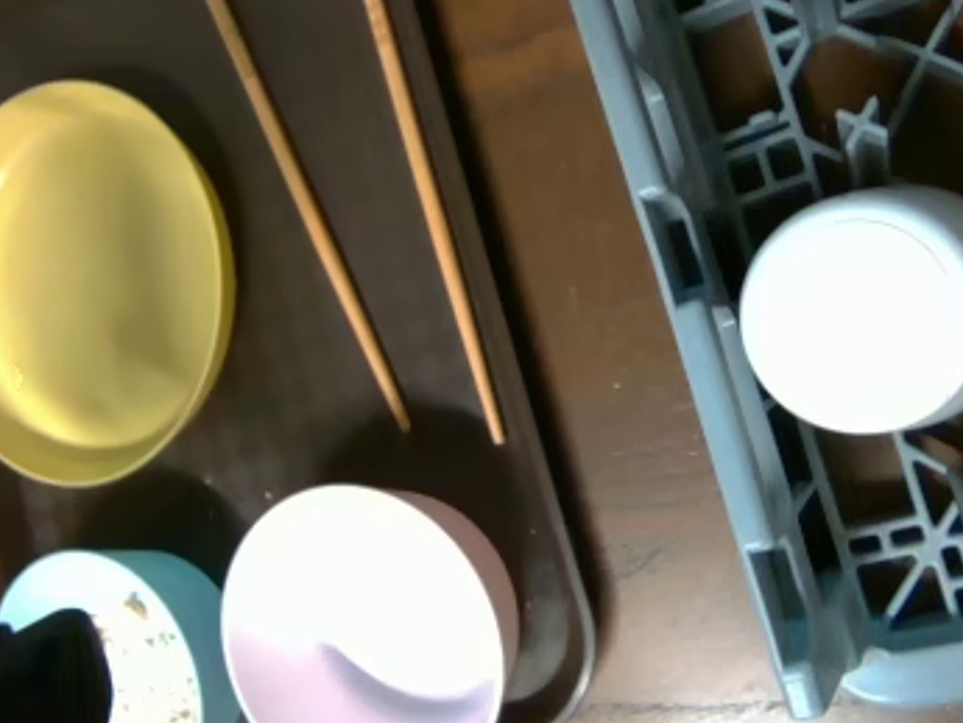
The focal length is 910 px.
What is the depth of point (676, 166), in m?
0.24
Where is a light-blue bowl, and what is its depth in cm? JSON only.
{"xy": [76, 579], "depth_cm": 41.1}
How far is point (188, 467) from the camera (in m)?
0.42
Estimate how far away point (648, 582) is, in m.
0.34
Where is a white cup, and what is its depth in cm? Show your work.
Location: (883, 316)
Edges: (860, 191), (907, 429)
Apparent size = √((907 − 860)² + (429 − 191)²) = 243 px
Real size ≈ 5.7 cm
Distance = focal length × real size / apparent size = 910 × 5.7 / 243 = 21.3 cm
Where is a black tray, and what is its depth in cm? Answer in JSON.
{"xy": [76, 6], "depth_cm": 42.9}
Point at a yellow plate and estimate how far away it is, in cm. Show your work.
Location: (76, 255)
Edges: (79, 82), (79, 484)
Apparent size = 484 − 82 = 402 px
Real size ≈ 18.4 cm
Distance = focal length × real size / apparent size = 910 × 18.4 / 402 = 41.7 cm
